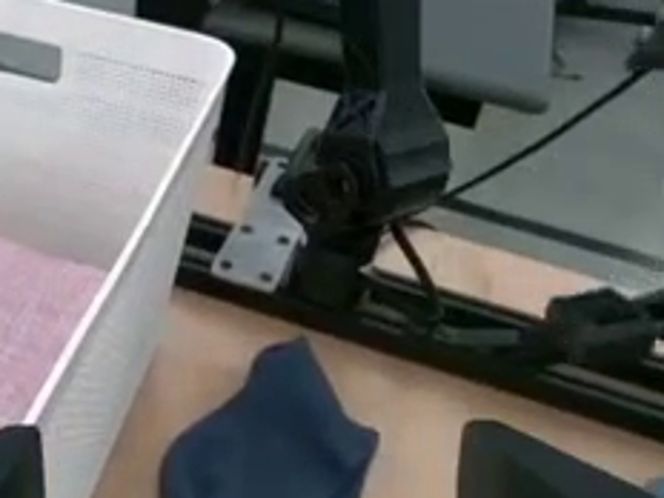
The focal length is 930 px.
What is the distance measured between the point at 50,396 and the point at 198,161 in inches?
9.37

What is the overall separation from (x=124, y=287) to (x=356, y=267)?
1.093 ft

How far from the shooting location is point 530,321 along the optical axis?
72.9cm

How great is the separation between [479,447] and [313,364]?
506 mm

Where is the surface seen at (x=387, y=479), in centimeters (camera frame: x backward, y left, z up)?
(-59.4, -3.3, -14.6)

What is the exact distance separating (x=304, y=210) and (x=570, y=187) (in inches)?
96.03

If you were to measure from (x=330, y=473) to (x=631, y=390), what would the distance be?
254 millimetres

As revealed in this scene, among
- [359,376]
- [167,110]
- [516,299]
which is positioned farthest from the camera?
[516,299]

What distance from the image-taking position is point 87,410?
393mm

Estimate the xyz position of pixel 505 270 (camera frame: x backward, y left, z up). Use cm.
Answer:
(-81.4, -14.0, -1.9)

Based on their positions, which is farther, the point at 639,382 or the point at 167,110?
the point at 639,382

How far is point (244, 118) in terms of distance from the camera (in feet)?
3.379

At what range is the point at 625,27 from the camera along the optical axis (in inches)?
159.33

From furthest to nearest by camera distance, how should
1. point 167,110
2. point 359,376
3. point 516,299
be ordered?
1. point 516,299
2. point 359,376
3. point 167,110

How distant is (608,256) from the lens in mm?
2734

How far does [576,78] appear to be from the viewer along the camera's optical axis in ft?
11.676

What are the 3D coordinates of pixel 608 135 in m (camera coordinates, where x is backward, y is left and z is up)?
(-3.355, -0.903, 0.375)

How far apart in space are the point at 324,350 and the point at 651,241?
232.6 centimetres

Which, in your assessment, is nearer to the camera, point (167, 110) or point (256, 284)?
point (167, 110)

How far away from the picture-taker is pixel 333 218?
2.149ft

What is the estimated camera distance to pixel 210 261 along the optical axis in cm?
71.3

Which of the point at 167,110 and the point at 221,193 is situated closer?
the point at 167,110

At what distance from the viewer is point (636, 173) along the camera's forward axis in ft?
10.412
